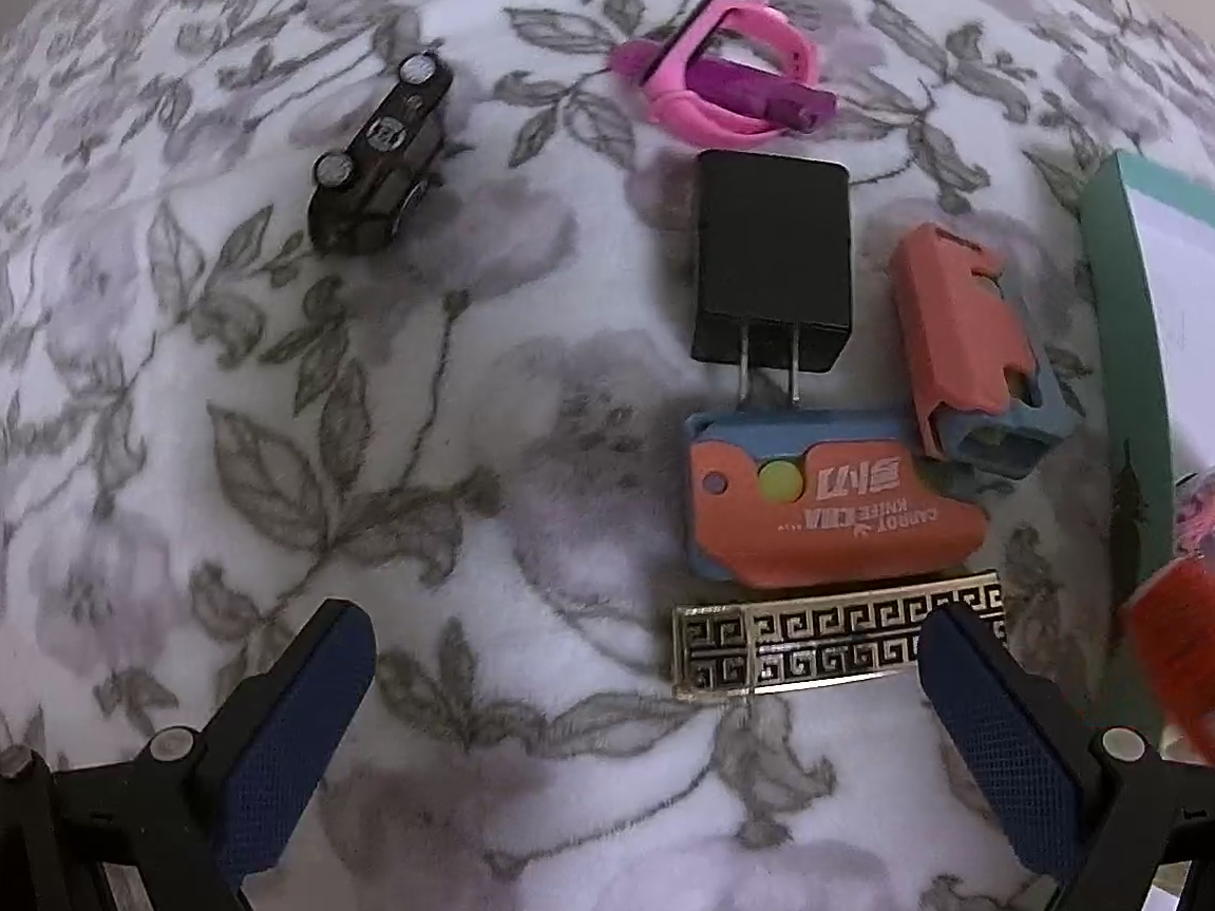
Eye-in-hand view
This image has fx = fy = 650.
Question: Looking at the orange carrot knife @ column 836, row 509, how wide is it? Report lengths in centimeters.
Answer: 4.1 centimeters

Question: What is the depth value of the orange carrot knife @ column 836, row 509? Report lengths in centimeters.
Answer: 13.8 centimeters

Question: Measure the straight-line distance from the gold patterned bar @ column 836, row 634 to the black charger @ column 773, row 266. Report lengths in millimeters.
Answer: 88 millimeters

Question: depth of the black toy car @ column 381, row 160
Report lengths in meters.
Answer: 0.167 meters

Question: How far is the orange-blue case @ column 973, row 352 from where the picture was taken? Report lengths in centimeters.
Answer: 13.3 centimeters

